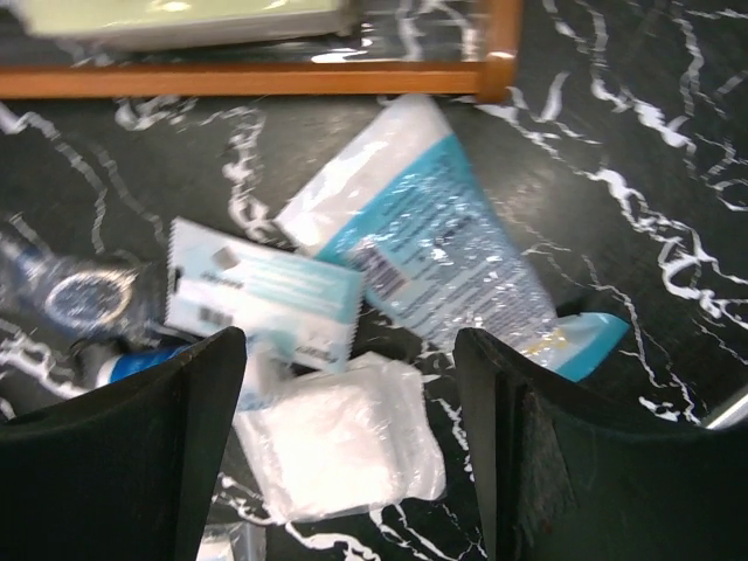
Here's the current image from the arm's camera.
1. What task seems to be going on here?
Picking up small packets
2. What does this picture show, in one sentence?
A gripper's two dark fingers reach over several small packets lying on a black surface with white marble-like veins.
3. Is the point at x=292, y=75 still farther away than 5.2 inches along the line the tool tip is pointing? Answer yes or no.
No
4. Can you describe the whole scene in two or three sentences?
Blue-and-white packets and a clear packet with white contents lie on a black, white-veined surface, with other small items to the left. Two dark gripper fingers come in from the bottom edge. Along the top is part of an orange-brown frame with a pale yellow-green object behind it.
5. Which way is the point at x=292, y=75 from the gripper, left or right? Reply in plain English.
Easy: left.
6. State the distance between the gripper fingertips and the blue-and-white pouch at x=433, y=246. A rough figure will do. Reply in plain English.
About 3 inches straight-line.
